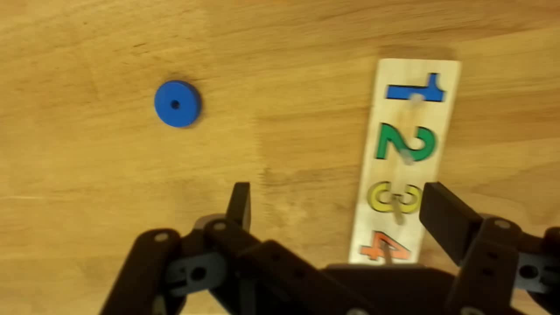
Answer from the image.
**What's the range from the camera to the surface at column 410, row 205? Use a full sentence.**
The image puts the surface at column 410, row 205 at a depth of 25.7 cm.

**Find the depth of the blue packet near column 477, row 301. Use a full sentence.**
I can't see the blue packet here.

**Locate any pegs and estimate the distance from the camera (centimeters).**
column 397, row 212, 26.0 cm

